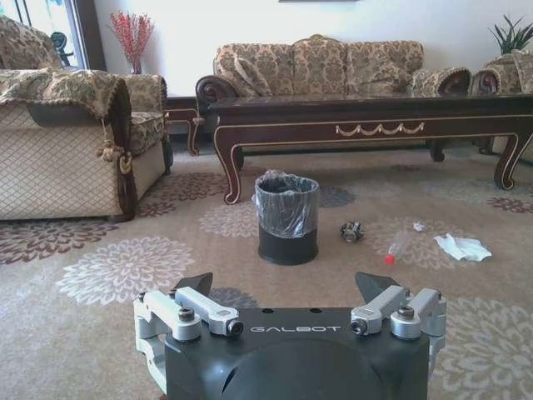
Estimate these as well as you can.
Query: If you measured the trash bin with a tape, what would you get along its longest side? Use metres. Return JSON.
Result: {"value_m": 0.34}
Query: Would the trash bin go between two walls 0.47m apart? Return JSON.
Result: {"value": true}
Query: How much distance separates the camera from the tiny white scrap? Use metres. Return JSON.
Result: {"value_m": 1.38}
Query: Camera distance of the trash bin? Use metres. Return JSON.
Result: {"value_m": 1.09}
